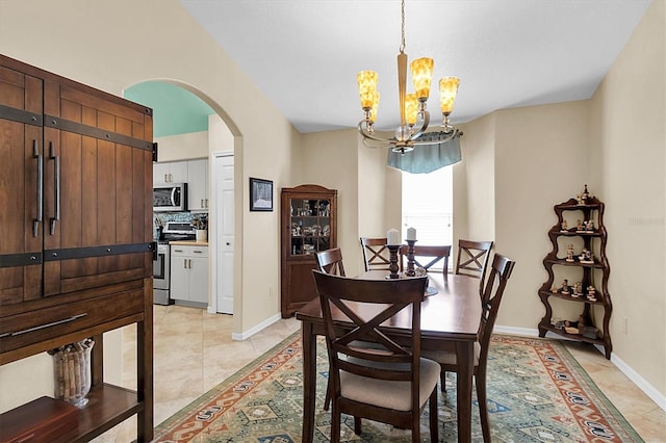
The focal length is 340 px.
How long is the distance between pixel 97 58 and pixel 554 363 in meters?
4.04

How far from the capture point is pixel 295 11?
8.37ft

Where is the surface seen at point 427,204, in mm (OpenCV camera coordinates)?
(1247, -227, 4473)

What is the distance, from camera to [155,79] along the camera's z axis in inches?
96.9

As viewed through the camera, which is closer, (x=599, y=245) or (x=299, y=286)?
(x=599, y=245)

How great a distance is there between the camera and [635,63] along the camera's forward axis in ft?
8.14

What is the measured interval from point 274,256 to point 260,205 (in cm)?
67

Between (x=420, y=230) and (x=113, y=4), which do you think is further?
(x=420, y=230)

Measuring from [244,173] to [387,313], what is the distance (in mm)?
2523

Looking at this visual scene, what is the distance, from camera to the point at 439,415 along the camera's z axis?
211 centimetres

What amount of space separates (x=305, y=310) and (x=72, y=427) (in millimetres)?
1169

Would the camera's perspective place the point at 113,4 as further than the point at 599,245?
No

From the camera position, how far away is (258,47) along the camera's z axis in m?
3.04

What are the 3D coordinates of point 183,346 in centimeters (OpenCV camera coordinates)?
(-143, 120, 325)

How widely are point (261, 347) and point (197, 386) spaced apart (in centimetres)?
80

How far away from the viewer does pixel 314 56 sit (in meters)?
3.07

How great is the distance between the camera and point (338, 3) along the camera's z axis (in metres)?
2.42

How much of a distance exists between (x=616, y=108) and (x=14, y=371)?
4.40 metres

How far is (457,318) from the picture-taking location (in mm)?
1636

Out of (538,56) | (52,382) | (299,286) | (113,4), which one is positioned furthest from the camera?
(299,286)

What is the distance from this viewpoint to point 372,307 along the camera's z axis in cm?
182

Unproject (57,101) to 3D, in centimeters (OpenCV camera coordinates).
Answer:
(-118, -52, 145)

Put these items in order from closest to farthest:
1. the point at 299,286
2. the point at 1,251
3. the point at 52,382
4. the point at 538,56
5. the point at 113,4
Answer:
the point at 1,251
the point at 52,382
the point at 113,4
the point at 538,56
the point at 299,286
